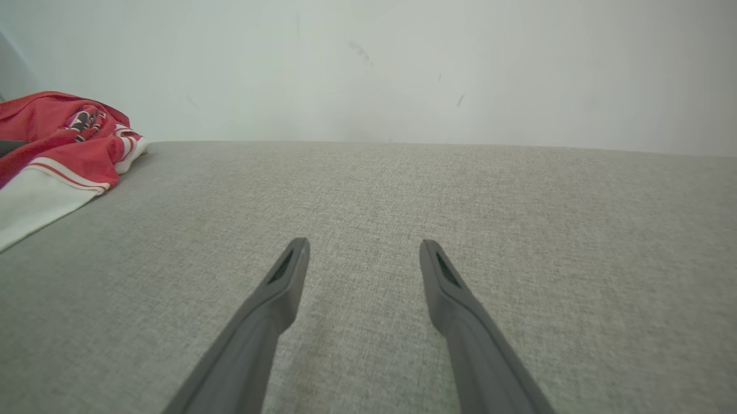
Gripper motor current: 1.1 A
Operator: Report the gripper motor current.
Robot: 1.1 A
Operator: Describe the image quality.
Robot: Hazy and low in contrast
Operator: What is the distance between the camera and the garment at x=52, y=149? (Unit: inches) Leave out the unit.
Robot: 9.1
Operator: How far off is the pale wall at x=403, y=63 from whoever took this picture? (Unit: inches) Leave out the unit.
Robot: 16.8
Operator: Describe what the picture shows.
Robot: Two dark gripper fingers reach over a mostly bare grey surface, with a crumpled red and white piece of fabric at the left and a pale wall behind.
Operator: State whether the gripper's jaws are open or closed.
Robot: Open
